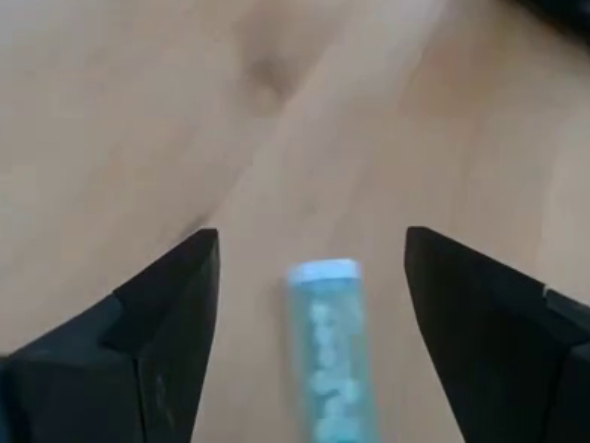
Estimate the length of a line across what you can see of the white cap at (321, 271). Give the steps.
Real size ≈ 3.1 cm
Edge pixels: (287, 275), (359, 267)
Size in the image = √((359 − 287)² + (275 − 267)²) = 72 px
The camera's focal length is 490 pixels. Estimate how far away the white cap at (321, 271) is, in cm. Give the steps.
Distance from the camera = focal length × real size / size in the image = 490 × 3.1 / 72 = 21.1 cm
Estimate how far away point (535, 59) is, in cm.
31.6
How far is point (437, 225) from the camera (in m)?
0.231
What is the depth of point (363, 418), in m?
0.178
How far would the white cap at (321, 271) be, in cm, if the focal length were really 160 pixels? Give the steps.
Distance from the camera = focal length × real size / size in the image = 160 × 3.1 / 72 = 6.9 cm
